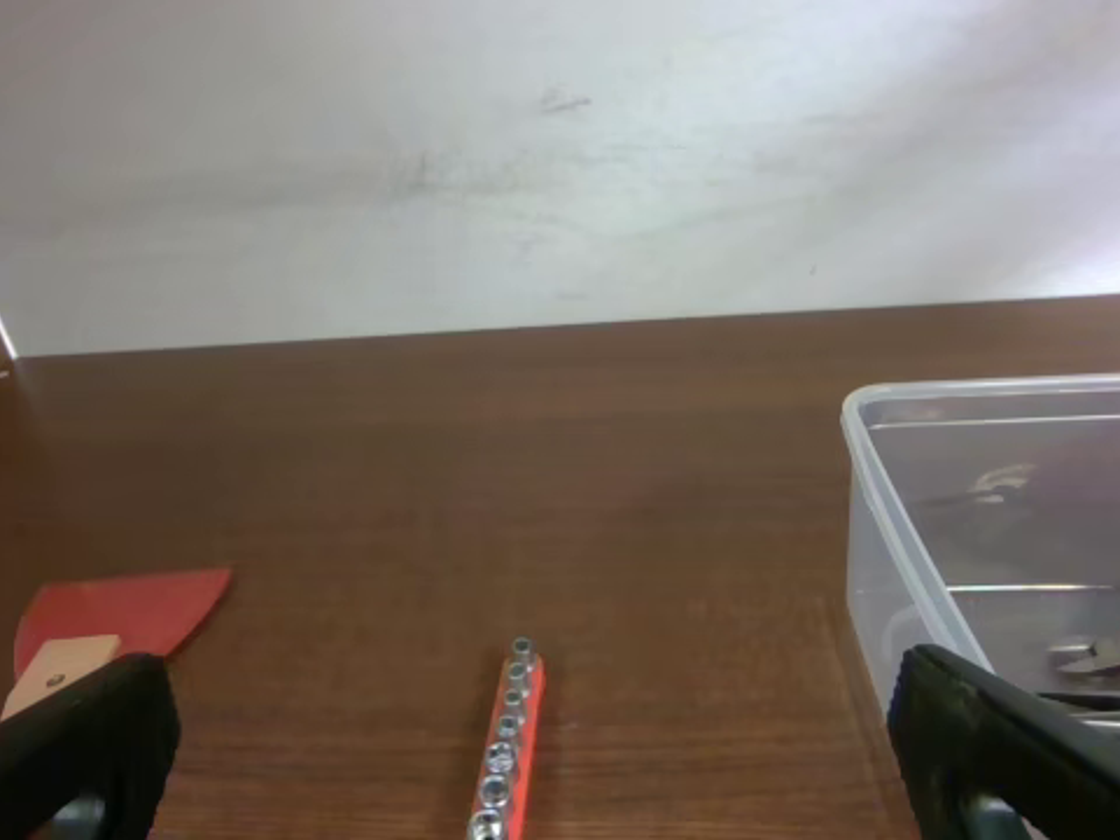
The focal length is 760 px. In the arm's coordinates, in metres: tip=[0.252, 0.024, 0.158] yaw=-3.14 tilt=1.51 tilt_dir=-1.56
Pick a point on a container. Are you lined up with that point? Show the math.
Container: pixel (1062, 493)
Where the gripper would land if lowered straight down: below the picture
Error right in the picture ≈ 0.198 m
Error up in the picture ≈ 0.181 m
Picture right, in the arm's axes = (cos(yaw), sin(yaw)) = (cos(-3.14), sin(-3.14)) = (-1.000, -0.002)
Picture up, in the arm's axes = (-sin(yaw), cos(yaw)) = (0.002, -1.000)
Move = error right · picture right + error up · picture up = 0.198 · (-1.000, -0.002) + 0.181 · (0.002, -1.000) = (-0.198, -0.181) m
Target = tip + move = (0.252, 0.024) + (-0.198, -0.181) = (0.054, -0.157) m
Distance to move = √((-0.198)² + (-0.181)²) = 0.268 m
Lined up (within 0.02 m)? 0.268 ≥ 0.02, so no
